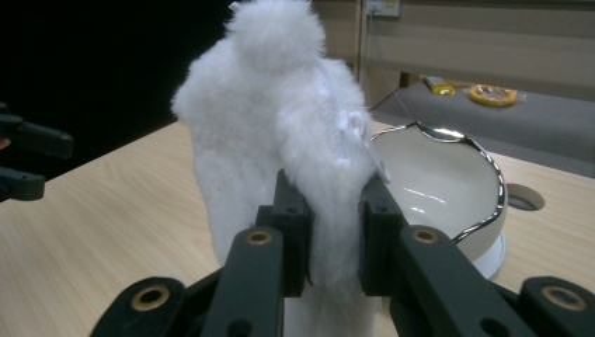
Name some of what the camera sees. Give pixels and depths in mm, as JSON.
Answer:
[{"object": "white pouch", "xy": [281, 141], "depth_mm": 91}]

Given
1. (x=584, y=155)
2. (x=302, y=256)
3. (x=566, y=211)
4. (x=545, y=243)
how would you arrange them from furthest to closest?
(x=584, y=155), (x=566, y=211), (x=545, y=243), (x=302, y=256)

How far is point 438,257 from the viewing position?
63mm

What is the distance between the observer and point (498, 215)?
0.719ft

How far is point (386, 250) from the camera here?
0.078 metres

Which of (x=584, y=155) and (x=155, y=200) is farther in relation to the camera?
(x=584, y=155)

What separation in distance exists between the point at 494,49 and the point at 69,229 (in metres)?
1.568

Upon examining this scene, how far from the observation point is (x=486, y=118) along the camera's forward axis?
177.8cm

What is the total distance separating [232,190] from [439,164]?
212 millimetres

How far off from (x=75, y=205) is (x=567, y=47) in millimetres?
1610

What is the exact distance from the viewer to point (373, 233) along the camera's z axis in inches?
3.03

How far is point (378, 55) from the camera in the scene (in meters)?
1.612

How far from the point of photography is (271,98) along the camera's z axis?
0.094 metres

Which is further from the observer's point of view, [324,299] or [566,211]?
[566,211]

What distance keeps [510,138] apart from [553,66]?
47.3 centimetres

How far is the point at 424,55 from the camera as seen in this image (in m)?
1.472

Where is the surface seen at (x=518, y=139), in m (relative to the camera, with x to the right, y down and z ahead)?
(1.163, -0.150, 1.589)

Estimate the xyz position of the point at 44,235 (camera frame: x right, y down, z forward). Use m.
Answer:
(-0.296, 0.078, 0.354)
